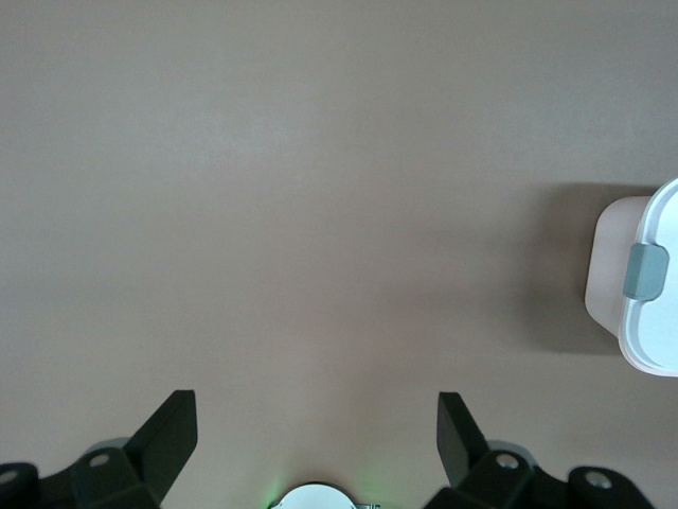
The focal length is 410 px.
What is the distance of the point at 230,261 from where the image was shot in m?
0.639

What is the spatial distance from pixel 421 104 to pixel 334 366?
1.387 ft

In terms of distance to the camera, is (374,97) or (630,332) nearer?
(630,332)

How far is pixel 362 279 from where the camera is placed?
0.638 meters

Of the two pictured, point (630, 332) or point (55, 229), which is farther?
point (55, 229)

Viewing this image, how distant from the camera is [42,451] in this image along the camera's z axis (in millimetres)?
719

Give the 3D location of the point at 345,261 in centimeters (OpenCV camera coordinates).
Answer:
(0.5, 0.4, 63.3)

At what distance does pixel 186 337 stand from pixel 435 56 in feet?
1.873

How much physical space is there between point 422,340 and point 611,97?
446 millimetres

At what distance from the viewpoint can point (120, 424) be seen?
703 mm

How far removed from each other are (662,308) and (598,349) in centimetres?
19.5

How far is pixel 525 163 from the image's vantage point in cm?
59.6

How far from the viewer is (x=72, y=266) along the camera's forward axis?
0.650 metres

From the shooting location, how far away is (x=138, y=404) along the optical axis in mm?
694

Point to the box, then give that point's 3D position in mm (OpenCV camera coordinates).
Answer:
(646, 317), at (357, 69, 477)

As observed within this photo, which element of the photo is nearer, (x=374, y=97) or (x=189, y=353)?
(x=374, y=97)

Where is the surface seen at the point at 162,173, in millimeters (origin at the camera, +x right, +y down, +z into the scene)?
(-271, -129, 616)

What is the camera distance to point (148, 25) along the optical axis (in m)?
0.577
